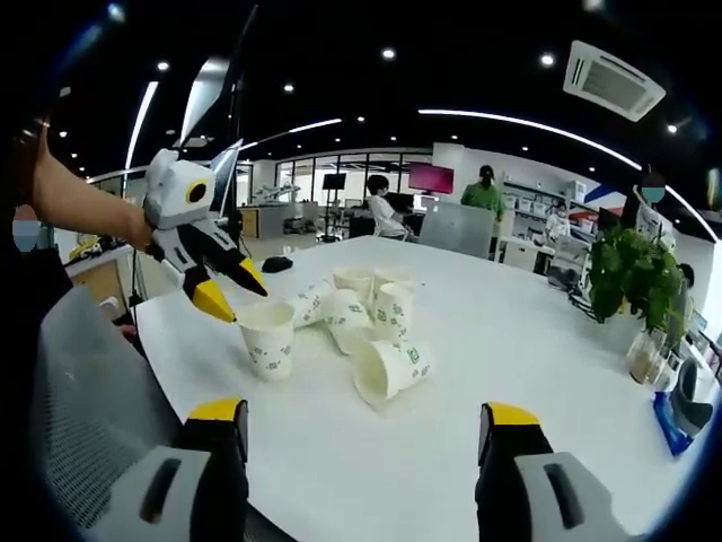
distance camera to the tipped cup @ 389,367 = 24 cm.
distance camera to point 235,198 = 71 cm.
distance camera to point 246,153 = 486 cm.
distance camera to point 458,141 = 420 cm.
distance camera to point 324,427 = 22 cm.
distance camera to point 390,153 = 513 cm.
